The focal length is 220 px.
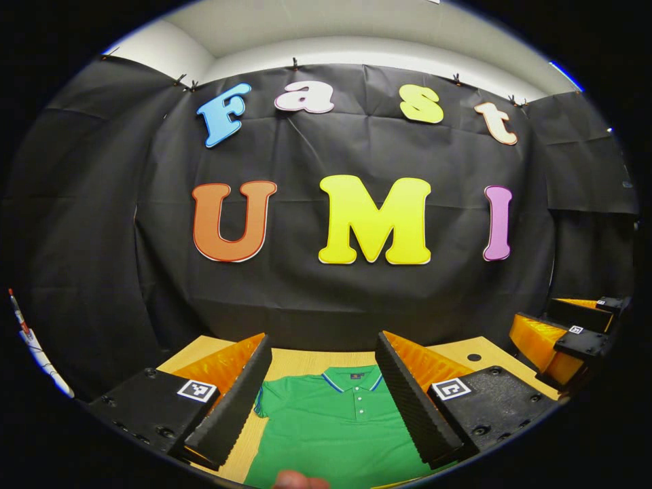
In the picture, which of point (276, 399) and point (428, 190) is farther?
point (428, 190)

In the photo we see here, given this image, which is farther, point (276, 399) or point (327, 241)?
point (327, 241)

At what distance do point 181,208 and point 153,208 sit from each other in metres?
0.114

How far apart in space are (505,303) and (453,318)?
0.259 meters

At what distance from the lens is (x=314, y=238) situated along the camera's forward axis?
637mm

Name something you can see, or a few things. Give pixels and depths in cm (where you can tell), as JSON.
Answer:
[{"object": "table", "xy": [295, 363], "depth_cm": 54.5}, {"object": "shirt", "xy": [336, 424]}, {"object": "black back wall", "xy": [98, 224]}]

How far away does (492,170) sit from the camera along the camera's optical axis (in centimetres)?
57.7

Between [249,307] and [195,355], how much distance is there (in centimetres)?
26.4

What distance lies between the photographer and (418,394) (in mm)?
65

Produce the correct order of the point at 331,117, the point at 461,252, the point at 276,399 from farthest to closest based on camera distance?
the point at 331,117 > the point at 461,252 > the point at 276,399

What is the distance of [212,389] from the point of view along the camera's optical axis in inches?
2.43

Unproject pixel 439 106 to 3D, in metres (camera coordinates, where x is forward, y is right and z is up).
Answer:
(0.652, 0.479, 0.669)

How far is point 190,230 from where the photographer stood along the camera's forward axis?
65.8 cm

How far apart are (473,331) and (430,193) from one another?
0.589 metres

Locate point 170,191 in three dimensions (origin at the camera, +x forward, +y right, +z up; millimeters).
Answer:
(625, -567, 221)

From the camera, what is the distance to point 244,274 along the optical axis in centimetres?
64.2

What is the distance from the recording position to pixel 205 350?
0.543 metres

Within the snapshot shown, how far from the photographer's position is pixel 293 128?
66.2 centimetres
